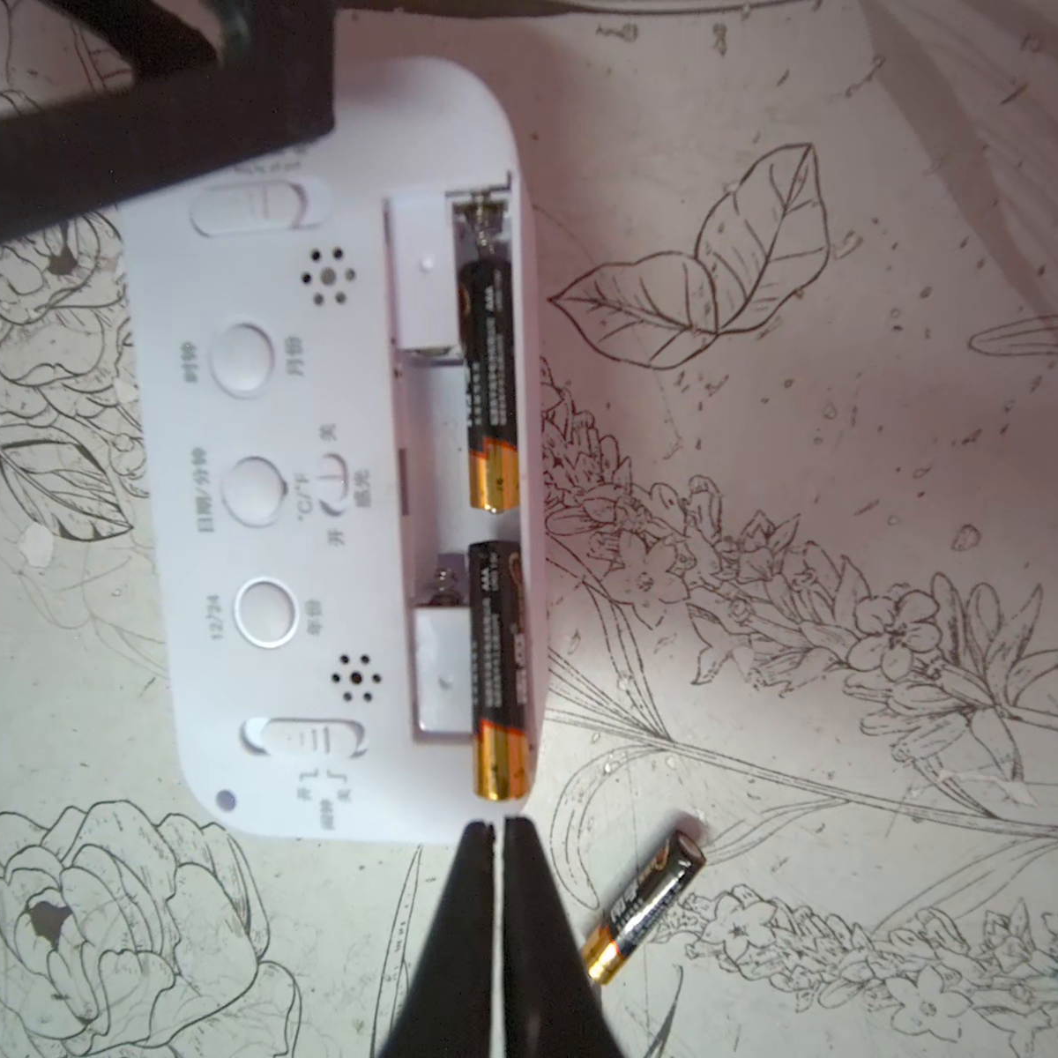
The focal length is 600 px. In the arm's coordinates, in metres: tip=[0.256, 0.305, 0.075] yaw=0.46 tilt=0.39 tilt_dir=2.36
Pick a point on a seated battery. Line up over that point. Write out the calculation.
Seated battery: pixel (498, 676)
Spot straight below the gripper: (512, 793)
Offset right in the picture ≈ -0.003 m
Offset up in the picture ≈ 0.021 m
Picture right, in the arm's axes = (cos(yaw), sin(yaw)) = (cos(0.46), sin(0.46)) = (0.896, 0.444)
Picture up, in the arm's axes = (-sin(yaw), cos(yaw)) = (-0.444, 0.896)
Move = offset right × picture right + offset up × picture up = -0.003 × (0.896, 0.444) + 0.021 × (-0.444, 0.896) = (-0.012, 0.017) m
Target = tip + move = (0.256, 0.305) + (-0.012, 0.017) = (0.244, 0.322) m
Length of the move = √((-0.012)² + 0.017²) = 0.021 m
Already lined up (within 0.02 m)? 0.021 ≥ 0.02, so no
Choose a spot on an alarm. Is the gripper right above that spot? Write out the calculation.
Alarm: pixel (304, 437)
Spot straight below the gripper: (512, 793)
Offset right in the picture ≈ -0.039 m
Offset up in the picture ≈ 0.063 m
Picture right, in the arm's axes = (cos(yaw), sin(yaw)) = (cos(0.46), sin(0.46)) = (0.896, 0.444)
Picture up, in the arm's axes = (-sin(yaw), cos(yaw)) = (-0.444, 0.896)
Move = offset right × picture right + offset up × picture up = -0.039 × (0.896, 0.444) + 0.063 × (-0.444, 0.896) = (-0.063, 0.039) m
Target = tip + move = (0.256, 0.305) + (-0.063, 0.039) = (0.193, 0.344) m
Length of the move = √((-0.063)² + 0.039²) = 0.074 m
Lined up (within 0.02 m)? 0.074 ≥ 0.02, so no
